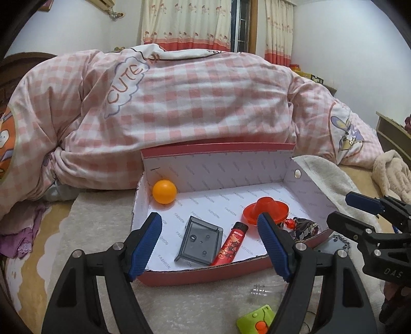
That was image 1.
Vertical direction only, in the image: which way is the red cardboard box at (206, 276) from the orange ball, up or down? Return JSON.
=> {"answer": "down"}
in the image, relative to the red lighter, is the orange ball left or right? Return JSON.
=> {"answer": "left"}
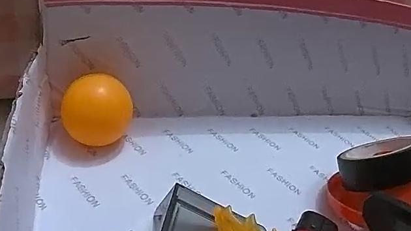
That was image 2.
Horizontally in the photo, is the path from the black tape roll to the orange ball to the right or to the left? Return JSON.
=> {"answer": "left"}
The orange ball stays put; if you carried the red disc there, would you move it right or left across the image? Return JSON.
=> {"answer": "left"}
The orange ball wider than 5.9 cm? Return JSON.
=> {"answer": false}
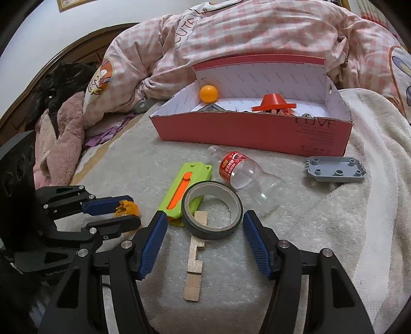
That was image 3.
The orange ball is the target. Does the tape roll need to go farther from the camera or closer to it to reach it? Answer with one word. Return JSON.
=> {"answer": "farther"}
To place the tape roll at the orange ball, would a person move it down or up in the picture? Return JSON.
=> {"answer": "up"}
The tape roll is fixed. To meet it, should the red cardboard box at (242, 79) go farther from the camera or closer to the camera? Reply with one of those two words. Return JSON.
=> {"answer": "closer"}
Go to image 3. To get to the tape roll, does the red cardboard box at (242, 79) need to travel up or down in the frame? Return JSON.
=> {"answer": "down"}
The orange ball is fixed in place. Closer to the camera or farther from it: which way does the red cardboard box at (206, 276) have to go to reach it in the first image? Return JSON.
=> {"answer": "farther"}
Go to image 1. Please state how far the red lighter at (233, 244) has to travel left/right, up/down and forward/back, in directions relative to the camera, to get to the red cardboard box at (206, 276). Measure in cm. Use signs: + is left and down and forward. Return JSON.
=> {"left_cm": 3.3, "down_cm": 1.7, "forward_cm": -4.4}
